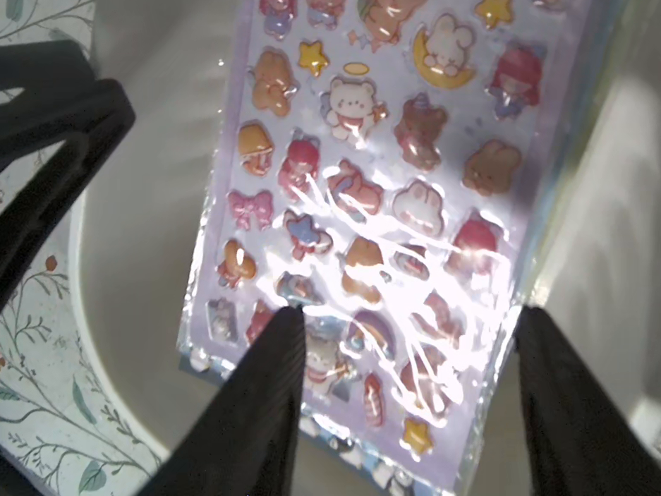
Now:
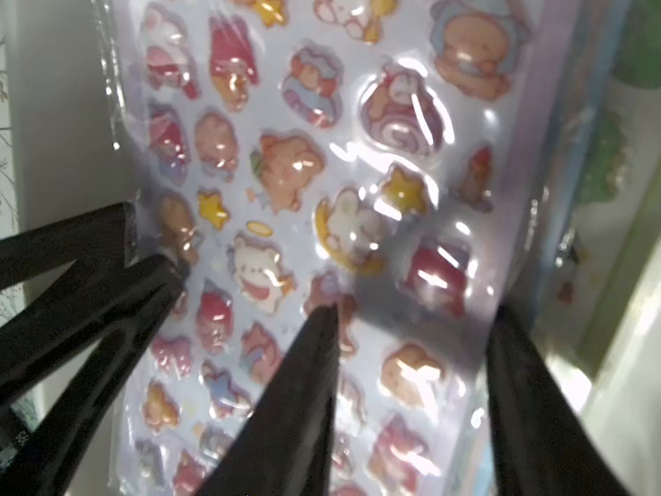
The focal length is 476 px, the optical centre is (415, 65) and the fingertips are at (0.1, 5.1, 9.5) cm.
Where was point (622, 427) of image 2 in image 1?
[589, 236]
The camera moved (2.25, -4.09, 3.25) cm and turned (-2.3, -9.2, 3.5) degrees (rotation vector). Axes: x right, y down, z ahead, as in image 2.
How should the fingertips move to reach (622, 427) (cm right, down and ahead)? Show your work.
Match in image 1: (589, 236)
Lens distortion: small
Corrected for the turn = (589, 236) rotated by (2.3, 9.2, -3.5) degrees = (689, 213)
Shift in y = 213 - 427 = -214 px
Pixels from centre = 213 - 65 = 148 px
Depth = (focal length * move down - pixels from centre * move ahead) / shift = (476 * (-4.09) - 148 * 3.25) / (-214) = (-1946.84 - 481) / (-214) = -2427.84 / (-214) = 11.3 cm
Right of the camera: about 5.0 cm
Down from the camera: about 8.0 cm
Offset = (right, down, depth) - fingertips = (5.0, 8.0, 11.3) - (0.1, 5.1, 9.5) = (4.9, 2.9, 1.8) cm
Would closing now pinch that exact spot? no
